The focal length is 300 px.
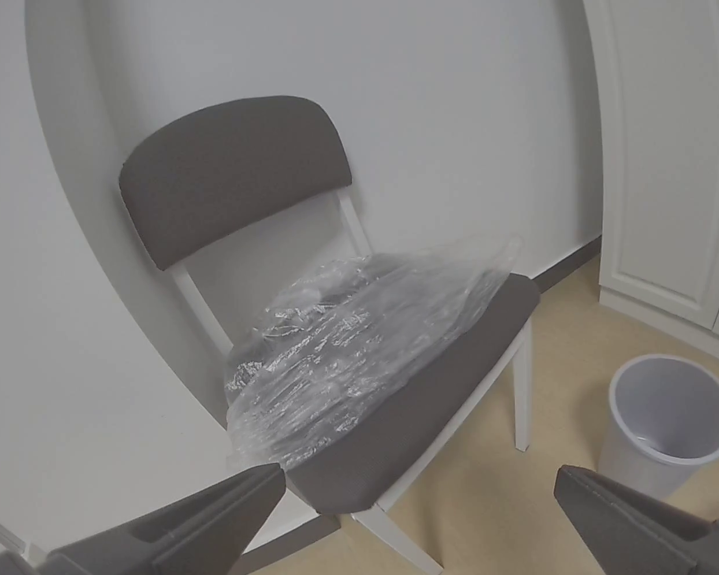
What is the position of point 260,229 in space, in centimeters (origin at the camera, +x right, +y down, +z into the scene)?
(-19.9, -11.7, 60.3)

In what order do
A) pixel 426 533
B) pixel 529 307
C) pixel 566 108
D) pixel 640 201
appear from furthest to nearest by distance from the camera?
pixel 566 108, pixel 640 201, pixel 426 533, pixel 529 307

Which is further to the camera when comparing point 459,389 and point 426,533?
point 426,533

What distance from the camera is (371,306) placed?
0.350 m

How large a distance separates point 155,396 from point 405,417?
1.076 ft

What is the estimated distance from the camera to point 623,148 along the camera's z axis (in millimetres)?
561

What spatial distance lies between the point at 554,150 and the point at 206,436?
1.190 metres

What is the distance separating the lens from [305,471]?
0.760 ft

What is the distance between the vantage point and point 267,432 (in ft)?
0.805

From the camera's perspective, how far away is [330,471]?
0.736ft

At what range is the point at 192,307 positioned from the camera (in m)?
0.463

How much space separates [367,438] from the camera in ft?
0.790

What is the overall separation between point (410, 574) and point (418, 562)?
146 millimetres

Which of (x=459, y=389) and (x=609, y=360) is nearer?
(x=459, y=389)

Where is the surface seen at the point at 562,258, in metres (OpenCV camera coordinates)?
(0.787, -0.133, 1.006)

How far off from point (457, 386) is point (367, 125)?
0.578 m

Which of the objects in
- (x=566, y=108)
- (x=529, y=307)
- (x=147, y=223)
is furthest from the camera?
(x=566, y=108)

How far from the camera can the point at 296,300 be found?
0.445 metres

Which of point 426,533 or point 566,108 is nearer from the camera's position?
point 426,533

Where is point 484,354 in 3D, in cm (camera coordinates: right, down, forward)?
(13.1, 7.0, 29.4)

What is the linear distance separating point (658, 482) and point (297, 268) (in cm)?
78.6

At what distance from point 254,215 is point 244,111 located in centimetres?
17.7

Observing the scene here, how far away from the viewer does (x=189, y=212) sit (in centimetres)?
42.6
